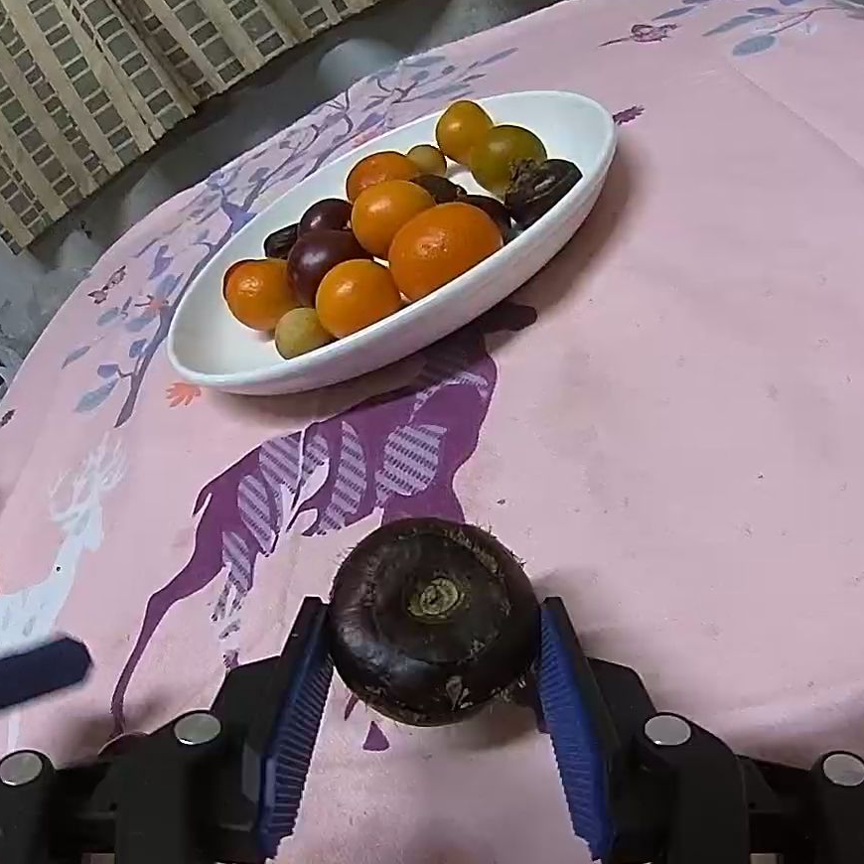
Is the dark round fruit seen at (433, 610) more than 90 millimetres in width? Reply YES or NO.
NO
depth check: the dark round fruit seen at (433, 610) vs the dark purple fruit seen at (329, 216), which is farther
the dark purple fruit
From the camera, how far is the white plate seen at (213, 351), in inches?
12 inches
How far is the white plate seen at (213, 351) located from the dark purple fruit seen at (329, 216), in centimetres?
9 centimetres
